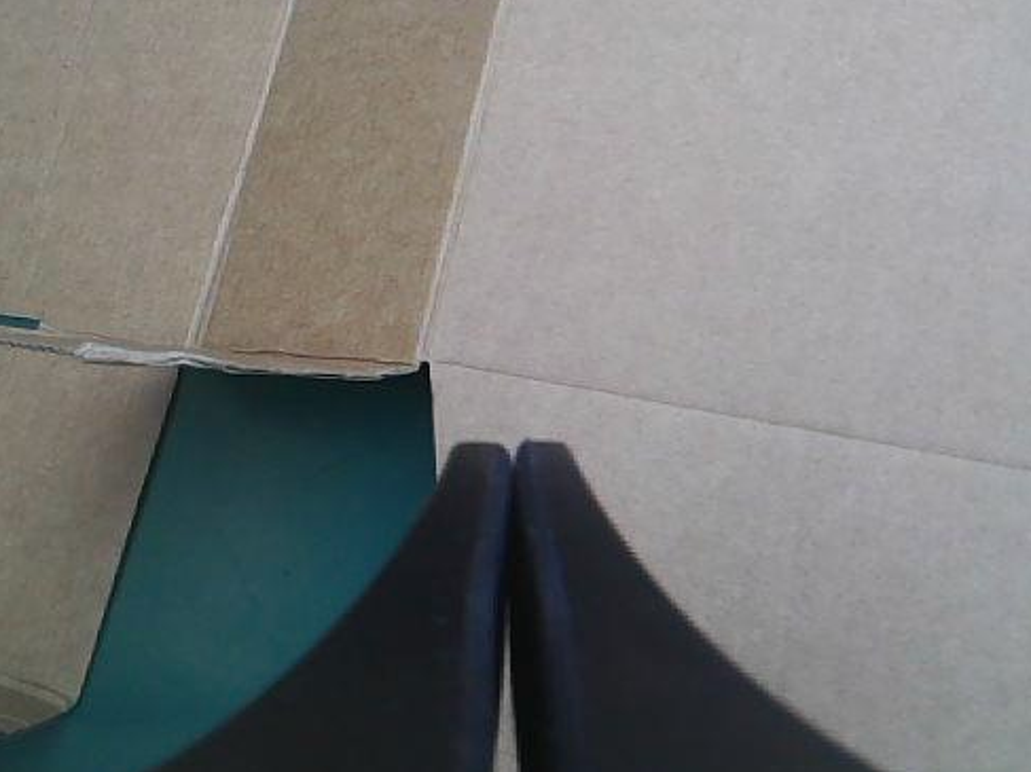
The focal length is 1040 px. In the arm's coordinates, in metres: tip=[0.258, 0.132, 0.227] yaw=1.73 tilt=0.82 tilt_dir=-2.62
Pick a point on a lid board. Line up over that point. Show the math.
Lid board: pixel (775, 104)
Going straight down, the gripper lands at: (715, 601)
Gap right in the image ≈ 0.024 m
Gap up in the image ≈ 0.128 m
Image right, in the arm's axes = (cos(yaw), sin(yaw)) = (cos(1.73), sin(1.73)) = (-0.159, 0.987)
Image up, in the arm's axes = (-sin(yaw), cos(yaw)) = (-0.987, -0.159)
Move = gap right * image right + gap up * image up = 0.024 * (-0.159, 0.987) + 0.128 * (-0.987, -0.159) = (-0.130, 0.003) m
Goal = tip + move = (0.258, 0.132) + (-0.130, 0.003) = (0.128, 0.135) m
Length of the move = sqrt((-0.130)^2 + 0.003^2) = 0.130 m
Lined up before the move (within 0.02 m)? 0.130 >= 0.02, so no
